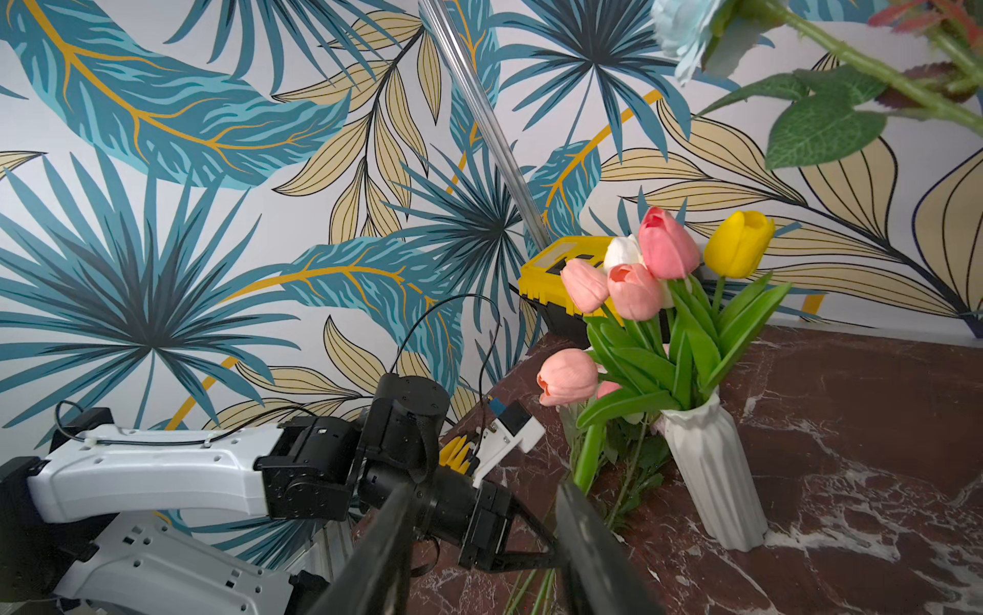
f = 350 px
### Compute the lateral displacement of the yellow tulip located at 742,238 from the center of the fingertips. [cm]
17.1 to the right

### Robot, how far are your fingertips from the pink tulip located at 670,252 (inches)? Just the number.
7.5

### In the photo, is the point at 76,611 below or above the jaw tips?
below

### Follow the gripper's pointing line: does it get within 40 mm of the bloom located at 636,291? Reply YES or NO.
NO

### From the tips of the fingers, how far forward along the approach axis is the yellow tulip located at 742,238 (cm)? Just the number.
16.3

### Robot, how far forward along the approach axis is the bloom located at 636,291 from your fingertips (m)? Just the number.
0.152

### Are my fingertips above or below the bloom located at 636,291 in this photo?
below

